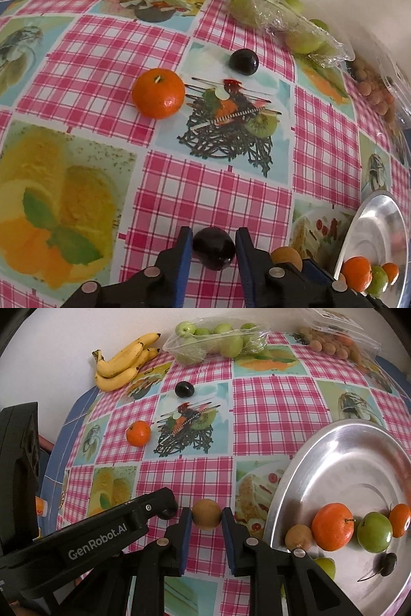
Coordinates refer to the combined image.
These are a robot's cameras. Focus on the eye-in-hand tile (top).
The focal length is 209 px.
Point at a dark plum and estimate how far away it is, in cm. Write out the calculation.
Pixel: (212, 255)
Edges: (201, 262), (227, 232)
Size in the image = sqrt((227 - 201)^2 + (262 - 232)^2) = 40 px
True size: about 2.5 cm
Depth = focal length * true size / size in the image = 209 * 2.5 / 40 = 13.1 cm
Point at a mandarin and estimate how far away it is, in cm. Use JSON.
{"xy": [158, 93], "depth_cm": 12.2}
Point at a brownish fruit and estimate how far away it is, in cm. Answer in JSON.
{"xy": [286, 256], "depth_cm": 12.6}
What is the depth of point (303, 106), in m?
0.206
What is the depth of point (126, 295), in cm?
6.6
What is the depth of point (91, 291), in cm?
6.3
